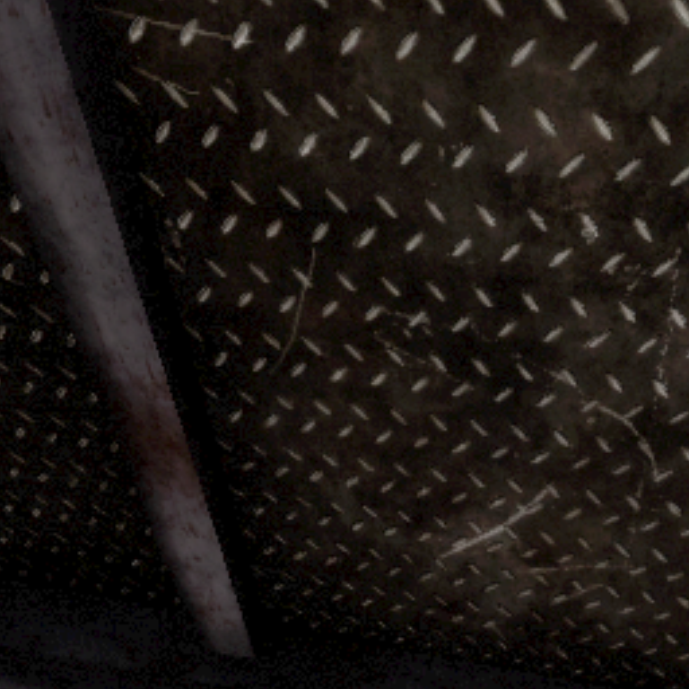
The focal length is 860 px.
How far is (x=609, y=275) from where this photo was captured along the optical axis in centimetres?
112

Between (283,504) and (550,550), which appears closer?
(550,550)

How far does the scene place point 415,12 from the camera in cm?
100

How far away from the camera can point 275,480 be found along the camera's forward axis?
1.57 metres

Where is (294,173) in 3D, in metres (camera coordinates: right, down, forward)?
(-0.06, -0.21, 1.17)

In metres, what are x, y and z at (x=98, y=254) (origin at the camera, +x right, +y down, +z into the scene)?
(-0.32, -0.11, 1.23)

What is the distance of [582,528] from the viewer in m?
1.42

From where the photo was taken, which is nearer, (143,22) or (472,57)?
(472,57)

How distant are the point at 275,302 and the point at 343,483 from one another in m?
0.39

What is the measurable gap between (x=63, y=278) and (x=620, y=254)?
0.76 m

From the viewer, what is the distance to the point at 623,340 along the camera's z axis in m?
1.17

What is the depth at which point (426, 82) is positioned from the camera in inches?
41.0

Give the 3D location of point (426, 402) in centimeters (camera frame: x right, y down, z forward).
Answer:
(13, 10, 135)

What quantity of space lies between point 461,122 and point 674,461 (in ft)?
2.00

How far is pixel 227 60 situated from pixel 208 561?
937mm

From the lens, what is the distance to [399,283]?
4.02ft

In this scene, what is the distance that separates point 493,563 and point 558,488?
253mm

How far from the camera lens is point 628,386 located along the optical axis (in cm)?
121

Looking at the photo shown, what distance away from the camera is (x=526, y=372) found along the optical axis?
1.25 metres

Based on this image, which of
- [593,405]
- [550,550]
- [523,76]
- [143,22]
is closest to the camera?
[523,76]

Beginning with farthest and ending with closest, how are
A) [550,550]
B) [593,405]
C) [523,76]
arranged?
[550,550] > [593,405] > [523,76]

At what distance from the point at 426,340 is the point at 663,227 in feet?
1.21

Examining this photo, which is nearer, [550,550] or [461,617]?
[550,550]
